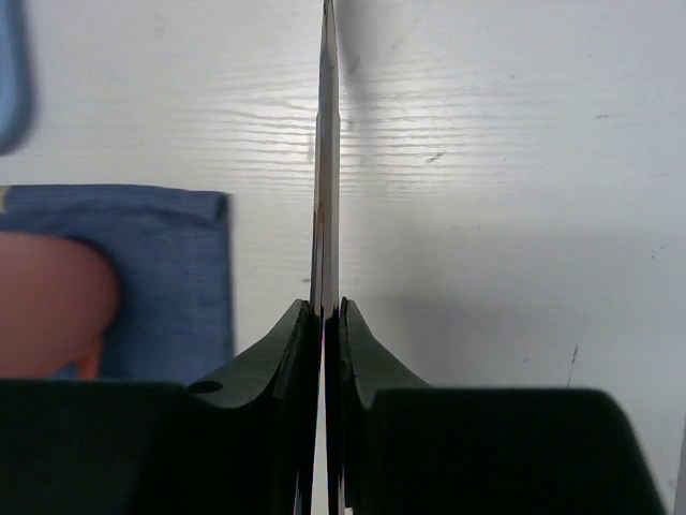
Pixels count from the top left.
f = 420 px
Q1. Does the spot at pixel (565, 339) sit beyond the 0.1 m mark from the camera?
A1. Yes.

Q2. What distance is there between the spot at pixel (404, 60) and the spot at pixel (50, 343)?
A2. Roughly 0.214 m.

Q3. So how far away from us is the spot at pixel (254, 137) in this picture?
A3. Roughly 0.225 m.

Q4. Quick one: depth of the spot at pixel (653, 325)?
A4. Roughly 0.203 m.

